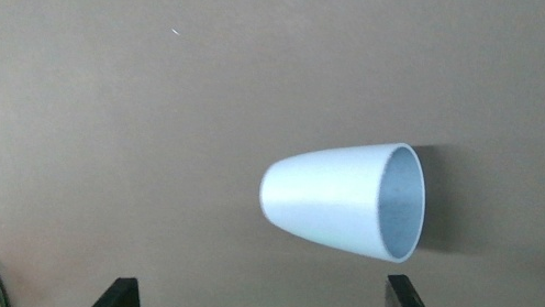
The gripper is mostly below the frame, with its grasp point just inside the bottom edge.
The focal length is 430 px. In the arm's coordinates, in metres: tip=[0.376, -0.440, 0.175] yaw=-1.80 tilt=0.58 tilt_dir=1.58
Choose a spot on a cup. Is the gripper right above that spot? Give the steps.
Cup: at (352, 199)
Where the gripper would land: (371, 214)
Gap right in the picture: about -0.014 m
Gap up in the picture: about 0.006 m
Picture right, in the arm's axes = (cos(yaw), sin(yaw)) = (cos(-1.80), sin(-1.80)) = (-0.227, -0.974)
Picture up, in the arm's axes = (-sin(yaw), cos(yaw)) = (0.974, -0.227)
Move = gap right * picture right + gap up * picture up = -0.014 * (-0.227, -0.974) + 0.006 * (0.974, -0.227) = (0.009, 0.012) m
Goal = tip + move = (0.376, -0.440) + (0.009, 0.012) = (0.385, -0.428) m
Distance to move = sqrt(0.009^2 + 0.012^2) = 0.015 m
Lined up (within 0.02 m)? 0.015 < 0.02, so yes
